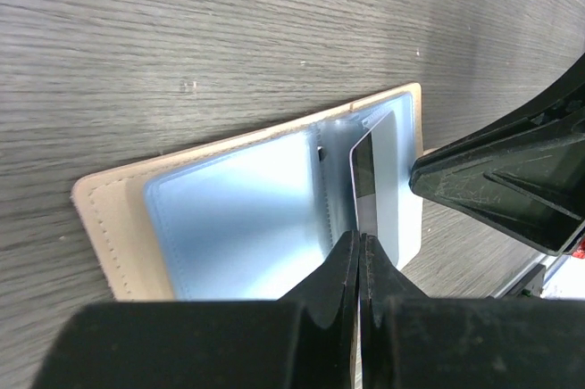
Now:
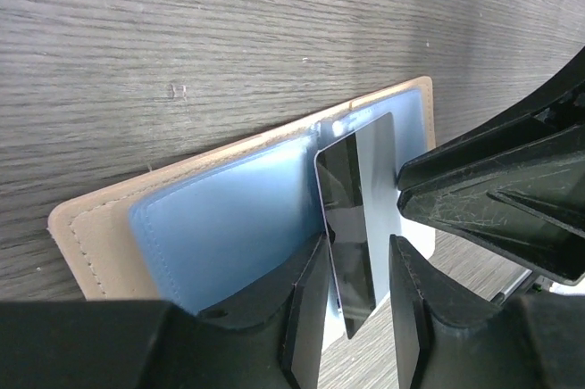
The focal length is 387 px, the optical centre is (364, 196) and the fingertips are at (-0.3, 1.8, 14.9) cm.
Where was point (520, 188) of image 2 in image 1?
[510, 171]
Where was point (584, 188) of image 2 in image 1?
[564, 172]
